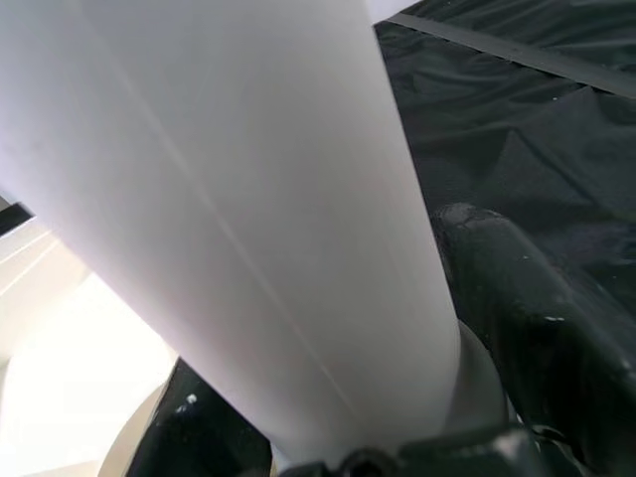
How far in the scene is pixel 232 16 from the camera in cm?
4.3

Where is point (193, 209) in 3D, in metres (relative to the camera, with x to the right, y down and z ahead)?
(-0.015, -0.003, 0.047)

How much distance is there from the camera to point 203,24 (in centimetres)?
4.2

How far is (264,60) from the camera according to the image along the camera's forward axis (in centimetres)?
4.5

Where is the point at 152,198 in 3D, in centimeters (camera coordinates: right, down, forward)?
(-1.9, -0.4, 4.7)

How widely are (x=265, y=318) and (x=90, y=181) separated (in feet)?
0.090

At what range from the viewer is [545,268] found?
6.1 cm

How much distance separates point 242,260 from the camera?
2.00 inches

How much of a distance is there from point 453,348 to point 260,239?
3.5 centimetres

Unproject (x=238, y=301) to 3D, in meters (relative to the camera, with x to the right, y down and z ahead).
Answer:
(-0.011, 0.009, 0.053)

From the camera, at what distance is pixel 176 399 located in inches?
2.37

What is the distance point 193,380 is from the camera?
6.1cm

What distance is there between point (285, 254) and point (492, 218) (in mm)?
42

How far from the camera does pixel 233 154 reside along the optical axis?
0.151 ft

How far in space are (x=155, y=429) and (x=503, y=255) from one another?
60 mm

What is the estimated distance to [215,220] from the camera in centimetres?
4.8

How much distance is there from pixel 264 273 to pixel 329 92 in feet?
0.079

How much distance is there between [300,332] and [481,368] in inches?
1.22
